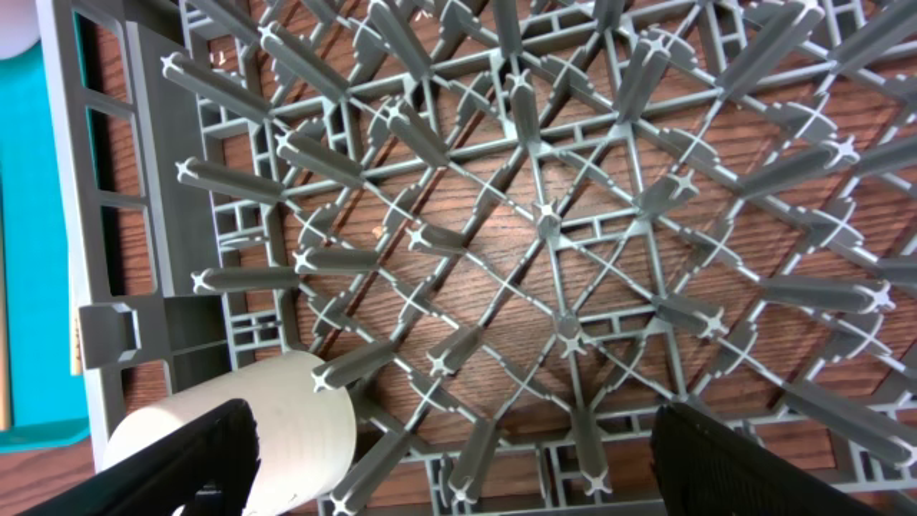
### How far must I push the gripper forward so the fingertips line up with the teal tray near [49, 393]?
0.192 m.

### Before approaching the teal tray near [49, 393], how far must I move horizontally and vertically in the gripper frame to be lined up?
0.299 m to the left, then 0.161 m down.

